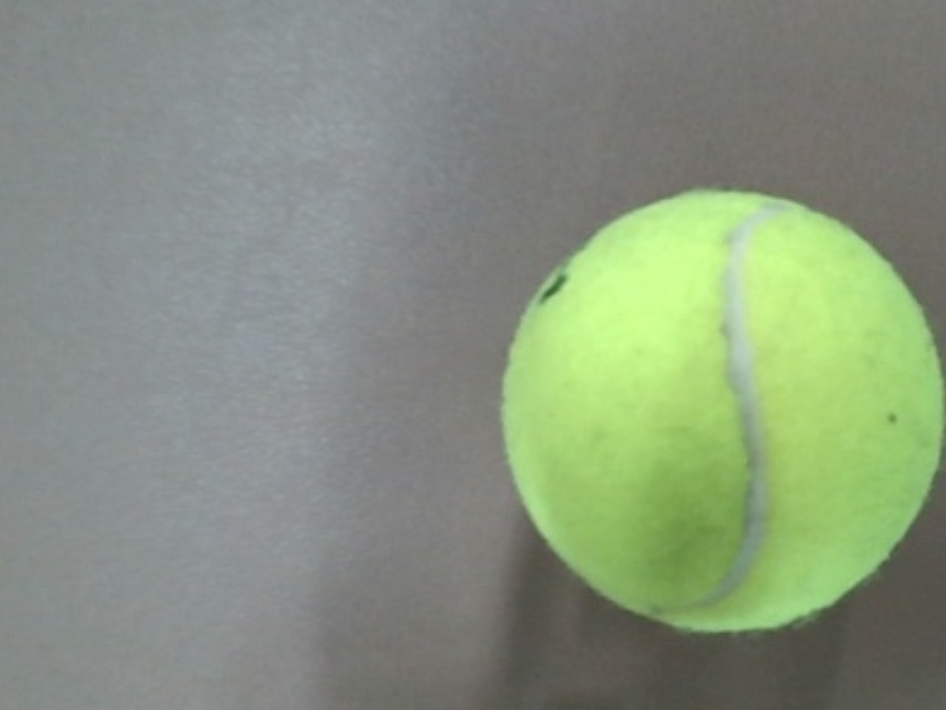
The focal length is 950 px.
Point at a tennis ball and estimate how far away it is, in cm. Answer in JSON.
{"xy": [728, 395], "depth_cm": 12.1}
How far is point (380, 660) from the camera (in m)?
0.168
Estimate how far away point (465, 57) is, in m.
0.160
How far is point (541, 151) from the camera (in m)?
0.163
